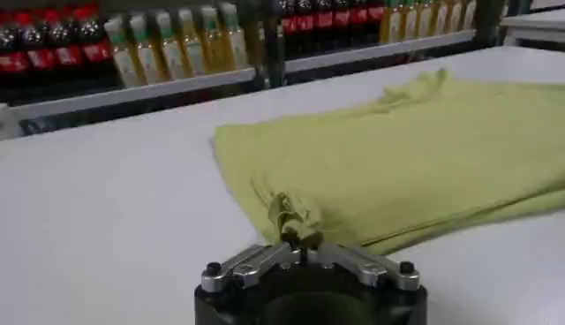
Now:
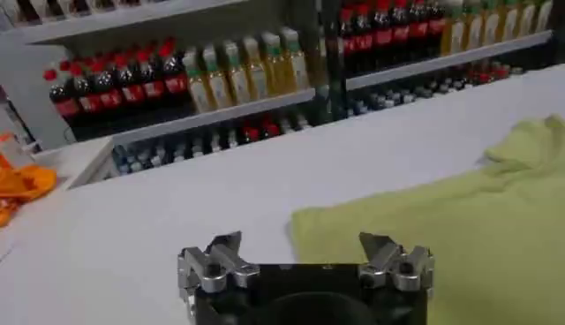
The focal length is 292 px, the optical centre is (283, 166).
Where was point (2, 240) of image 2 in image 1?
out of view
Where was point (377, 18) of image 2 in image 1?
[318, 1]
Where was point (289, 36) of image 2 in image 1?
[227, 10]
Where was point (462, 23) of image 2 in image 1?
[399, 13]
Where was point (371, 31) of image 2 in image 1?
[312, 12]
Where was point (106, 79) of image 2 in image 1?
[6, 40]
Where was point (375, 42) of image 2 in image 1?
[316, 24]
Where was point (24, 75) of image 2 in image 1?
out of view
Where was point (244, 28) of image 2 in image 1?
out of view
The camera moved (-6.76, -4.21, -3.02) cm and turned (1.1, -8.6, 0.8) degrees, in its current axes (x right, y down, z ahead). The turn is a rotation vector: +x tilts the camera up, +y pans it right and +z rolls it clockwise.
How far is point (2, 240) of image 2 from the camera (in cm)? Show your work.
In image 1: out of view, so can't triangulate
Depth ≈ 43.1 cm
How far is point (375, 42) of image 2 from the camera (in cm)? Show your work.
In image 1: (316, 24)
Lens distortion: small
With the camera's turn undone = (316, 24) rotated by (-1.1, 8.6, -0.8) degrees = (359, 26)
Disparity in x = 359 - 375 = -16 px
Pixels from centre = 359 - 283 = 76 px
Depth = (focal length × move right - pixels from centre × move ahead) / disparity = (292 × (-6.76) - 76 × (-3.02)) / (-16) = (-1973.92 - (-229.52)) / (-16) = -1744.4 / (-16) = 109.0 cm
